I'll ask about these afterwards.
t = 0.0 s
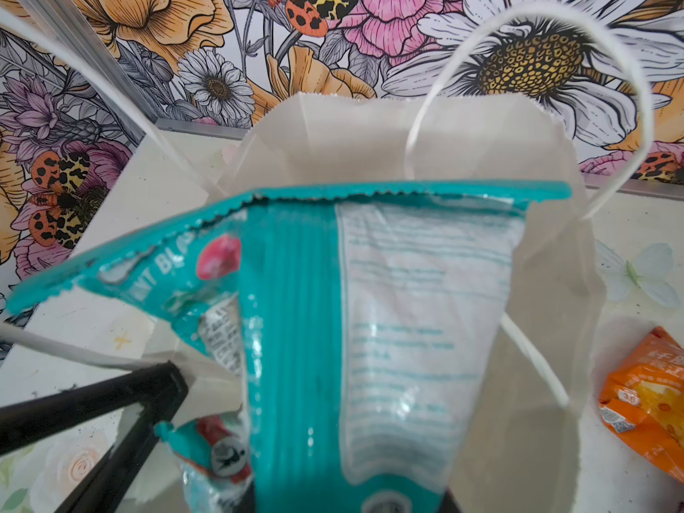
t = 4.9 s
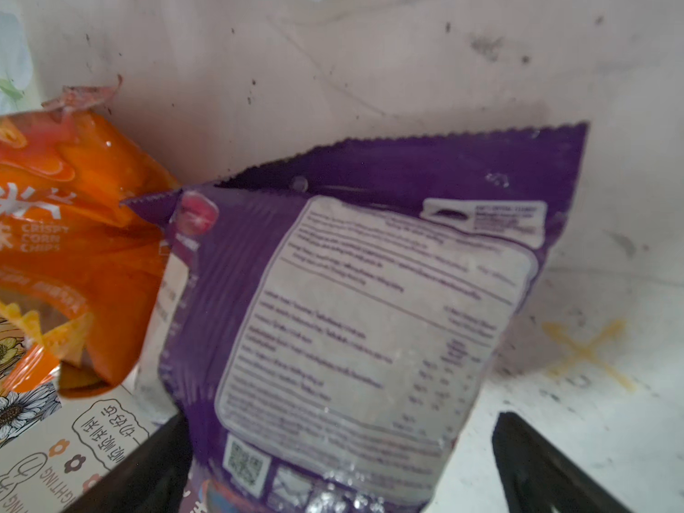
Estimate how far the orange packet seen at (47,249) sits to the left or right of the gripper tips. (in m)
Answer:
The left/right gap between the gripper fingers and the orange packet seen at (47,249) measures 0.104 meters left.
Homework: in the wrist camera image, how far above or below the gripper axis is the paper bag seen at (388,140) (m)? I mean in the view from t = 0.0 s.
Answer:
The up/down move of the end effector in its own frame that lines it up with the paper bag seen at (388,140) is 0.064 meters up.
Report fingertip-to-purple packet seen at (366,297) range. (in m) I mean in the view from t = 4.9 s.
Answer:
The purple packet seen at (366,297) lies roughly 0.049 meters from the fingertips.
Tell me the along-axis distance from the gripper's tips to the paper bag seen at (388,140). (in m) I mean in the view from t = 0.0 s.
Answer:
For the fingertips to be even with the paper bag seen at (388,140), the arm must advance 0.117 meters.
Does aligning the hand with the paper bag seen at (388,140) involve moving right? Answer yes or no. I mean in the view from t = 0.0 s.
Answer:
Yes.
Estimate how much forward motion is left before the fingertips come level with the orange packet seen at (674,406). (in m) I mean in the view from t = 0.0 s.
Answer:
The axial distance from the jaws to the orange packet seen at (674,406) is 0.125 meters.
